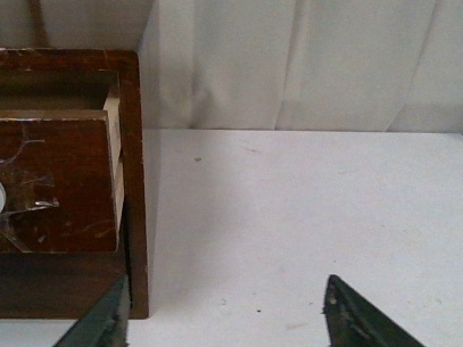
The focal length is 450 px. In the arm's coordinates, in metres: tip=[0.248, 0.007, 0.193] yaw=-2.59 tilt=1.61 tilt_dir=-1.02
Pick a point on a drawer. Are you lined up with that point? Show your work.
Drawer: pixel (46, 179)
Spot straight below the gripper: below the picture
Offset right in the picture: about -0.074 m
Offset up in the picture: about 0.117 m
Picture right, in the arm's axes = (cos(yaw), sin(yaw)) = (cos(-2.59), sin(-2.59)) = (-0.852, -0.524)
Picture up, in the arm's axes = (-sin(yaw), cos(yaw)) = (0.524, -0.852)
Move = offset right * picture right + offset up * picture up = -0.074 * (-0.852, -0.524) + 0.117 * (0.524, -0.852) = (0.124, -0.061) m
Goal = tip + move = (0.248, 0.007) + (0.124, -0.061) = (0.372, -0.054) m
Distance to move = sqrt(0.124^2 + (-0.061)^2) = 0.138 m
Lined up (within 0.02 m)? 0.138 >= 0.02, so no
